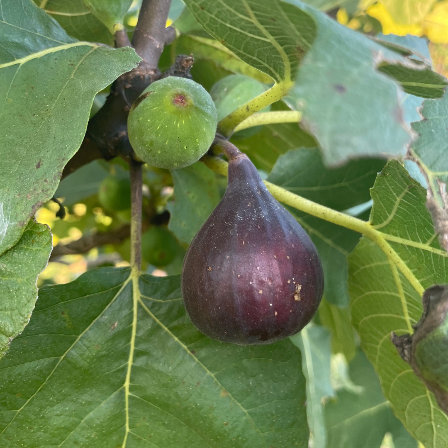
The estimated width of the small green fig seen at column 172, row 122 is 2.8 centimeters.
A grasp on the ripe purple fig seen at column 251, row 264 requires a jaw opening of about 4.3 centimeters.
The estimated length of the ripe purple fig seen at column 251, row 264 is 6.3 centimeters.
